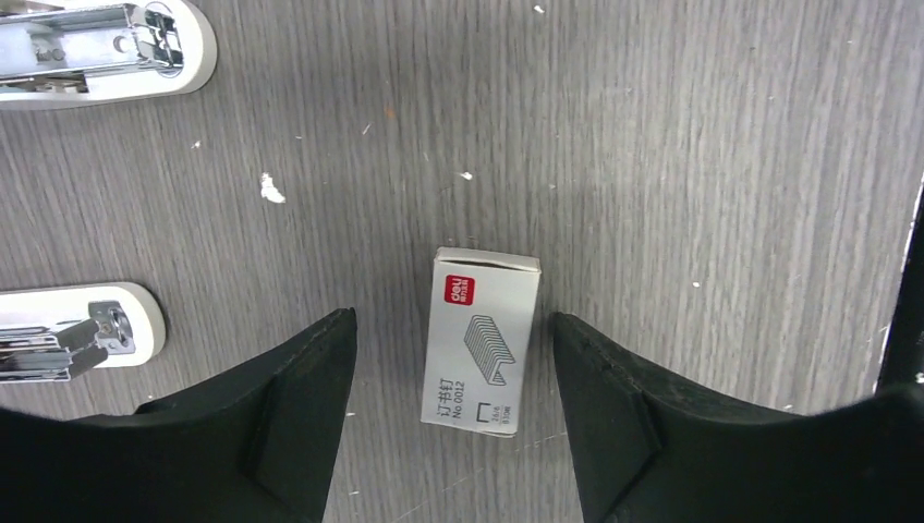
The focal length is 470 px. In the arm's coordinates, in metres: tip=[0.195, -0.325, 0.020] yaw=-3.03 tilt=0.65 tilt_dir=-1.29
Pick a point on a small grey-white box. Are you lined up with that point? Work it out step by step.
Small grey-white box: at (482, 340)
Going straight down, the gripper lands at: (454, 320)
Gap right in the picture: about 0.010 m
Gap up in the picture: about -0.001 m
Picture right, in the arm's axes = (cos(yaw), sin(yaw)) = (cos(-3.03), sin(-3.03)) = (-0.994, -0.111)
Picture up, in the arm's axes = (-sin(yaw), cos(yaw)) = (0.111, -0.994)
Move = gap right * picture right + gap up * picture up = 0.010 * (-0.994, -0.111) + (-0.001) * (0.111, -0.994) = (-0.010, 0.000) m
New position = tip + move = (0.195, -0.325) + (-0.010, 0.000) = (0.185, -0.325) m
Distance to move = sqrt((-0.010)^2 + 0.000^2) = 0.010 m
Lined up (within 0.02 m)? 0.010 < 0.02, so yes
